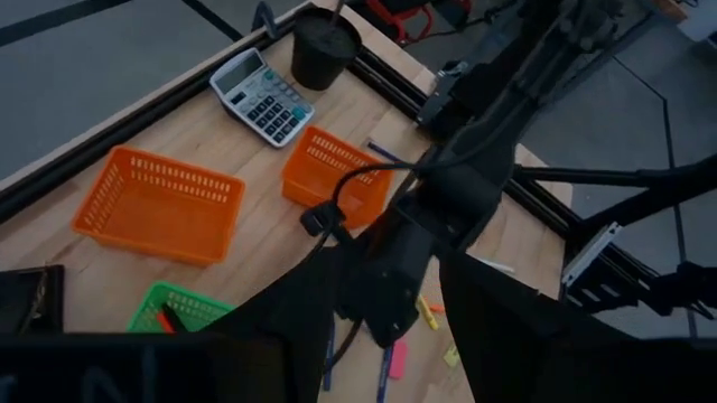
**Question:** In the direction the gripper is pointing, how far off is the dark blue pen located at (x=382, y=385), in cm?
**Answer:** 26.6

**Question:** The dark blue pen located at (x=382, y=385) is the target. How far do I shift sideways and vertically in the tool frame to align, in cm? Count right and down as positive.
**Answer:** [1.7, 32.7]

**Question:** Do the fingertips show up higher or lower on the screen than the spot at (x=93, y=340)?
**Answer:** higher

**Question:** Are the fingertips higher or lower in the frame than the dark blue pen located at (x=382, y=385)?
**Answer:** higher

